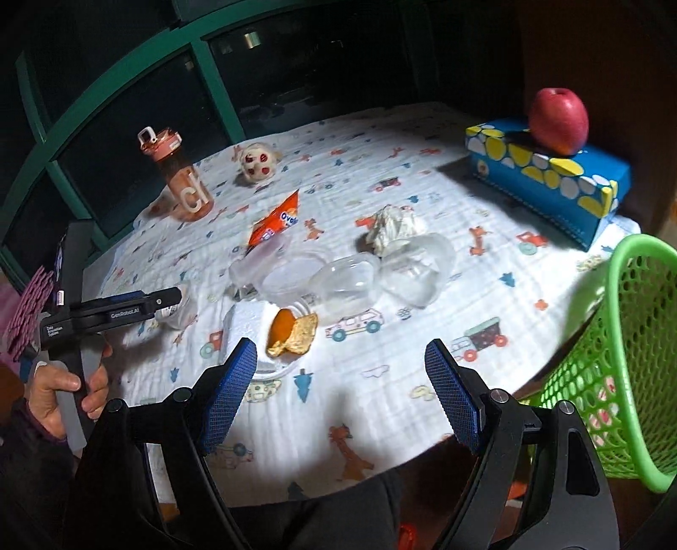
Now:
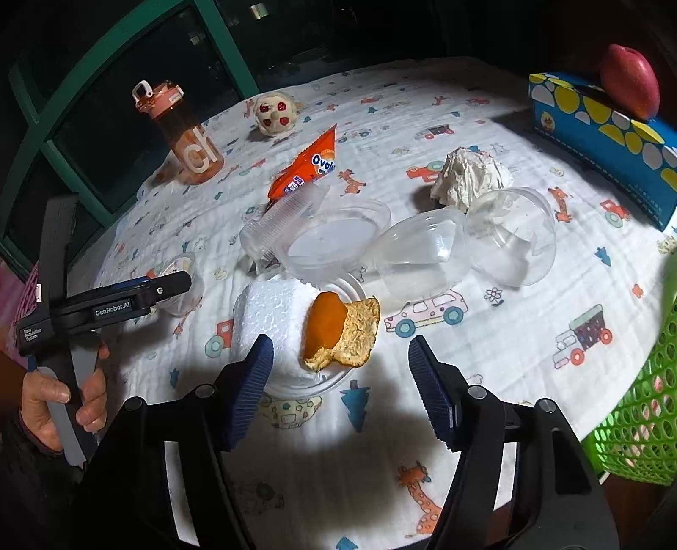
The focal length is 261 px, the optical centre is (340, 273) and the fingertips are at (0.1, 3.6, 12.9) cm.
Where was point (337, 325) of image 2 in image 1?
[289, 328]
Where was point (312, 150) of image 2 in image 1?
[281, 208]
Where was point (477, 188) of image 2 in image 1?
[395, 236]
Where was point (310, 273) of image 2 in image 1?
[277, 297]
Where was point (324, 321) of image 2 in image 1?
[281, 326]
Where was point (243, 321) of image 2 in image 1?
[229, 330]
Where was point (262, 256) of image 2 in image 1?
[244, 285]
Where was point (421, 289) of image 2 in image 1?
[349, 308]
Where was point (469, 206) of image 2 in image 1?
[388, 249]
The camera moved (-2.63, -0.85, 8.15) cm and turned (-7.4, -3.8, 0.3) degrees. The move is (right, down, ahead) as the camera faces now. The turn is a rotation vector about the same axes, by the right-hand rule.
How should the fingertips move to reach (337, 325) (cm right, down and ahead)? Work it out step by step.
Same point in image 1: (289, 328)
Lens distortion: small
Corrected for the turn = (289, 328) rotated by (7.4, 3.8, -0.3) degrees = (308, 293)
Parallax in y = 293 - 325 = -32 px
Pixels from centre = 293 - 273 = 20 px
Depth = (focal length · move down - pixels from centre · move ahead) / parallax = (261 · (-0.85) - 20 · 8.15) / (-32) = (-221.85 - 163) / (-32) = -384.85 / (-32) = 12.0 cm
Right of the camera = (x - centre x) · depth / focal length = (337 - 340) · 12.0 / 261 = -0.1 cm
Down from the camera = (y - centre y) · depth / focal length = (325 - 273) · 12.0 / 261 = 2.4 cm
Offset = (right, down, depth) - fingertips = (-0.1, 2.4, 12.0) - (0.1, 3.6, 12.9) = (-0.2, -1.2, -0.9) cm
If I closed now, would that point be between the fingertips? maybe
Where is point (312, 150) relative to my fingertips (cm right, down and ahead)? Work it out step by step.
Same point in image 1: (281, 208)
Lens distortion: too large to triangulate
Depth ≈ 19.6 cm
Right of the camera ≈ -2.3 cm
Down from the camera ≈ -10.0 cm
Offset = (right, down, depth) - fingertips = (-2.3, -10.0, 19.6) - (0.1, 3.6, 12.9) = (-2.4, -13.6, 6.7) cm
If I closed now, would that point be between the fingertips? no
